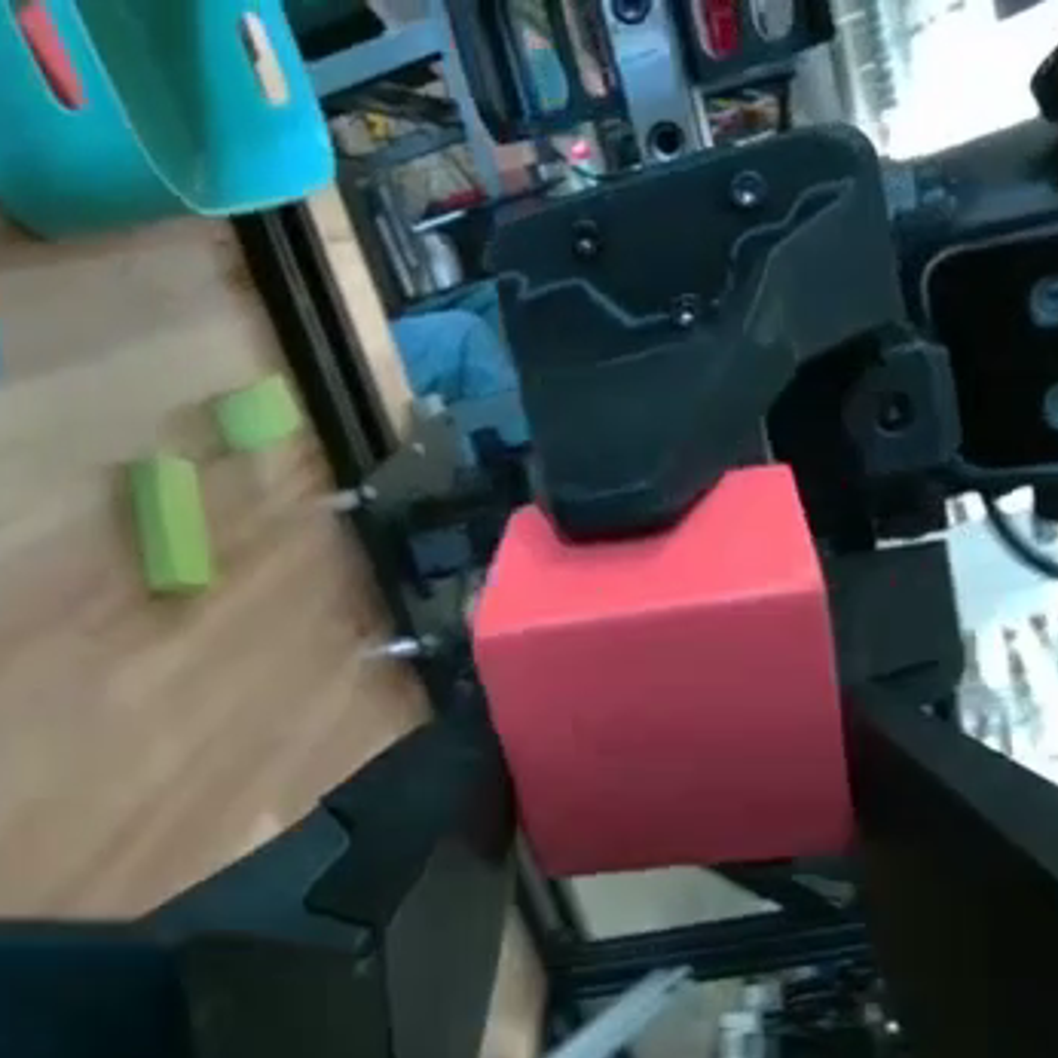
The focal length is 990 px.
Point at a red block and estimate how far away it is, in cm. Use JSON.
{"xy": [652, 640], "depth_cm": 9.1}
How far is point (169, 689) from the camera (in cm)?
43.6
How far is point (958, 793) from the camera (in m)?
0.078
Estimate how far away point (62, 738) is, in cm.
37.3
